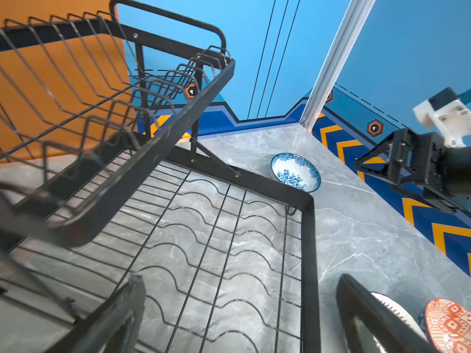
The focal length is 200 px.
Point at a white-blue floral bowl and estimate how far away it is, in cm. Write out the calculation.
Position in the image: (295, 172)
Endpoints: (271, 162), (320, 180)
Span in the image = sqrt((320 - 271)^2 + (180 - 162)^2) = 52 px
Physical span ≈ 12.0 cm
Depth = focal length * physical span / span in the image = 200 * 12.0 / 52 = 46.2 cm
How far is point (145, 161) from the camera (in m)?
0.114
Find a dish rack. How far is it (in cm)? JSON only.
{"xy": [95, 209], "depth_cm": 8.6}
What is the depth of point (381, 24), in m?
0.525
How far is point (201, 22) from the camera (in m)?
0.258
